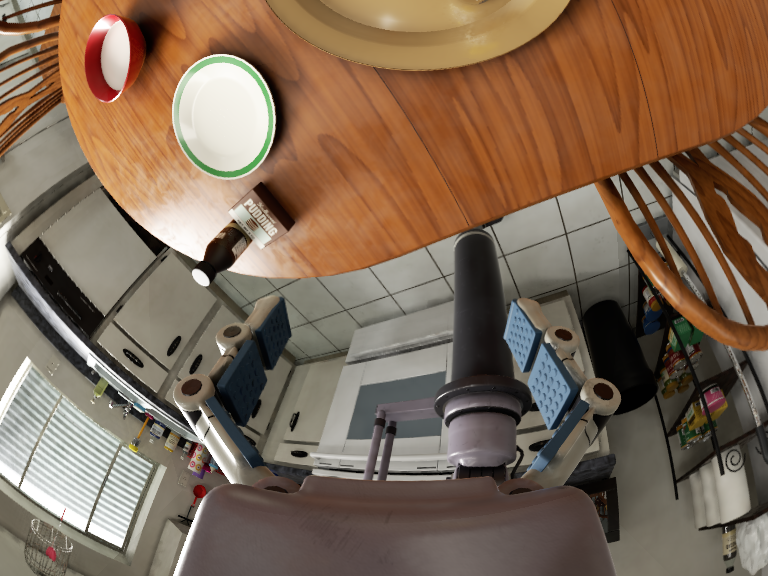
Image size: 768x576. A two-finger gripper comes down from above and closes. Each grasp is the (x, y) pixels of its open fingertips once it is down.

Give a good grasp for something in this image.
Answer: [[195, 248], [226, 281]]

